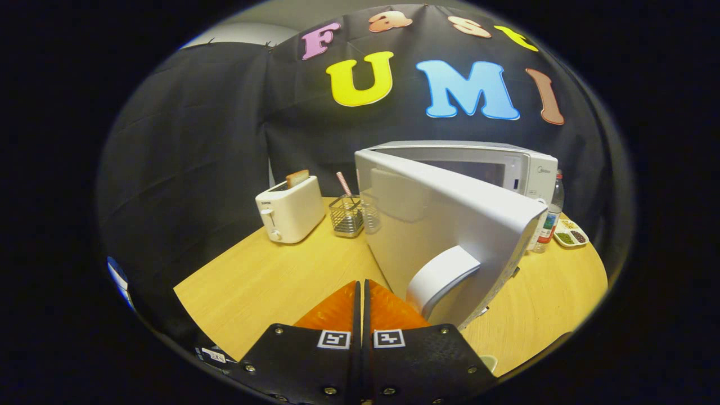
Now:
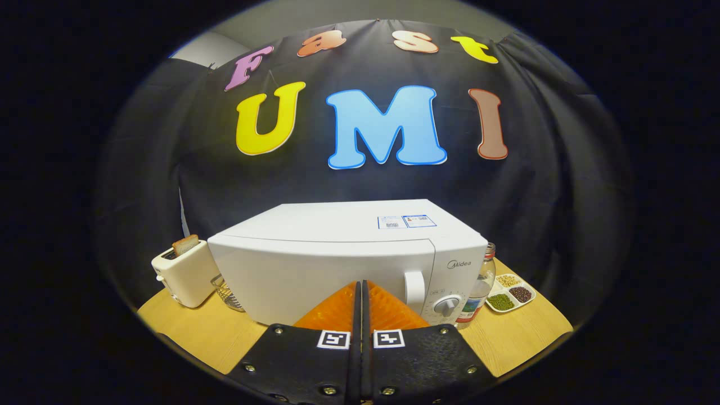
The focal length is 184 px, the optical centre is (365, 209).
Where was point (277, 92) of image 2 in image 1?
[366, 58]
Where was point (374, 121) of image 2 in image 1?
[460, 84]
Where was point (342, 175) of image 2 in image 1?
[439, 122]
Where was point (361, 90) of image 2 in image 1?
[443, 61]
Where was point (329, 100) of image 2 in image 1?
[419, 66]
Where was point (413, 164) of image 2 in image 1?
[495, 118]
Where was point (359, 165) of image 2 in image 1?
[452, 115]
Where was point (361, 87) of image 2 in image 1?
[443, 59]
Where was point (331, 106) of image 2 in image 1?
[421, 70]
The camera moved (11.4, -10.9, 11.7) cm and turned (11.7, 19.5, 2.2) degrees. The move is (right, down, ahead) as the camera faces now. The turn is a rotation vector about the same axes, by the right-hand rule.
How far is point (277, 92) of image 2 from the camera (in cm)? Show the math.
In image 1: (366, 58)
Lens distortion: too large to triangulate
Depth by eye ≈ 48.9 cm
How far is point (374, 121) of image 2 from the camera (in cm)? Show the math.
In image 1: (460, 84)
Lens distortion: too large to triangulate
Depth by eye ≈ 48.9 cm
